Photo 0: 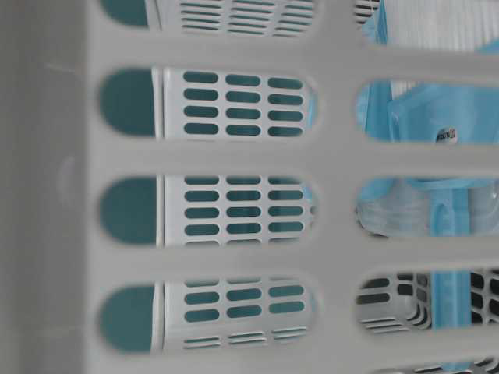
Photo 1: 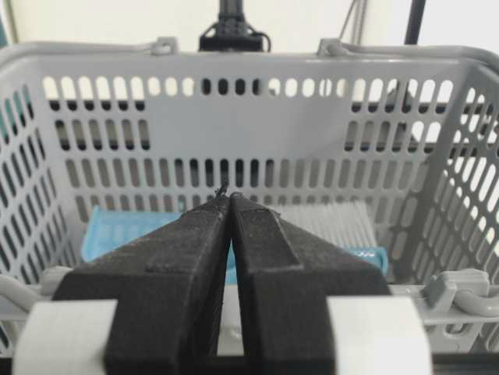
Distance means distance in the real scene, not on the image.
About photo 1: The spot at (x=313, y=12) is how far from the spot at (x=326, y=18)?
around 2.9 centimeters
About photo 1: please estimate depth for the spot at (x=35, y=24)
around 95.4 centimeters
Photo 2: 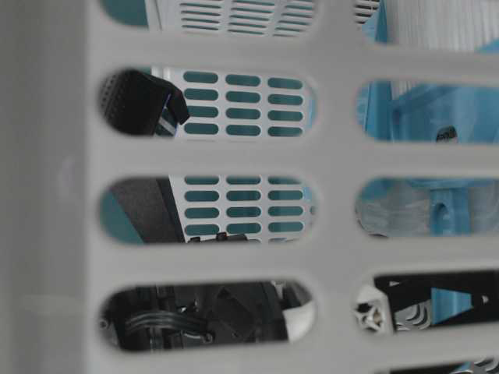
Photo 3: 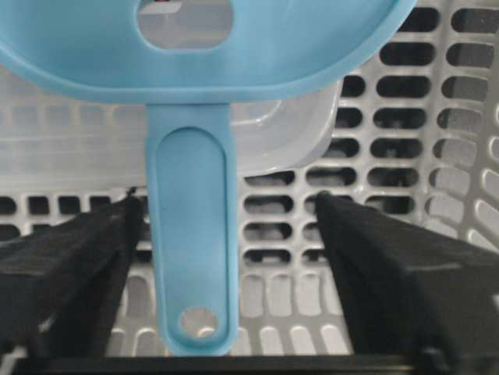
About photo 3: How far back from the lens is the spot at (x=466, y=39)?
around 20.2 centimeters
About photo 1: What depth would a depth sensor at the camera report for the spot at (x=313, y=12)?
around 96.6 centimeters
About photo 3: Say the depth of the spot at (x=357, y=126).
around 21.5 centimeters
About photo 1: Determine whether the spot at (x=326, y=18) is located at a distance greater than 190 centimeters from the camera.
no
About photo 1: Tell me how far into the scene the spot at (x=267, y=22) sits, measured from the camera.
around 97.4 centimeters
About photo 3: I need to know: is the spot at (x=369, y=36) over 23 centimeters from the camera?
no
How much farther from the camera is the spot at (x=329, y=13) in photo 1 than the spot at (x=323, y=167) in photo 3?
73.8 centimeters
